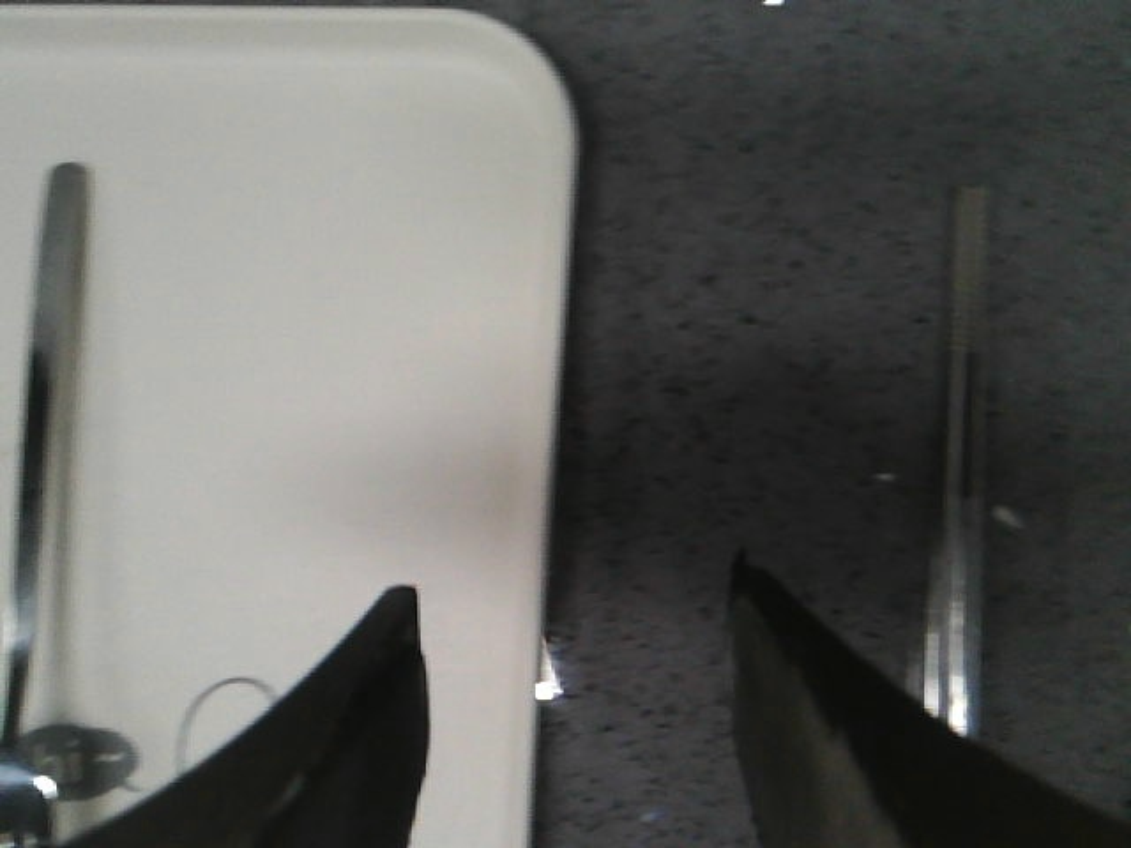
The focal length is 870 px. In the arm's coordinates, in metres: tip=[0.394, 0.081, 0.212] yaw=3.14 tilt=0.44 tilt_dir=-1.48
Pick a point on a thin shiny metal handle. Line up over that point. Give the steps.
Thin shiny metal handle: pixel (64, 207)
Spot straight below the gripper: (596, 564)
Error right in the image ≈ -0.129 m
Error up in the image ≈ 0.091 m
Image right, in the arm's axes = (cos(yaw), sin(yaw)) = (cos(3.14), sin(3.14)) = (-1.000, 0.002)
Image up, in the arm's axes = (-sin(yaw), cos(yaw)) = (-0.002, -1.000)
Move = error right × image right + error up × image up = -0.129 × (-1.000, 0.002) + 0.091 × (-0.002, -1.000) = (0.129, -0.091) m
Goal = tip + move = (0.394, 0.081) + (0.129, -0.091) = (0.523, -0.010) m
Length of the move = √(0.129² + (-0.091)²) = 0.158 m
Lined up to begin with (within 0.02 m)? 0.158 ≥ 0.02, so no
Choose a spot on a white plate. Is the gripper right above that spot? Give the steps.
White plate: pixel (336, 186)
Spot straight below the gripper: (596, 564)
Error right in the image ≈ -0.062 m
Error up in the image ≈ 0.095 m
Image right, in the arm's axes = (cos(yaw), sin(yaw)) = (cos(3.14), sin(3.14)) = (-1.000, 0.002)
Image up, in the arm's axes = (-sin(yaw), cos(yaw)) = (-0.002, -1.000)
Move = error right × image right + error up × image up = -0.062 × (-1.000, 0.002) + 0.095 × (-0.002, -1.000) = (0.062, -0.095) m
Goal = tip + move = (0.394, 0.081) + (0.062, -0.095) = (0.456, -0.014) m
Length of the move = √(0.062² + (-0.095)²) = 0.113 m
Lined up (within 0.02 m)? 0.113 ≥ 0.02, so no
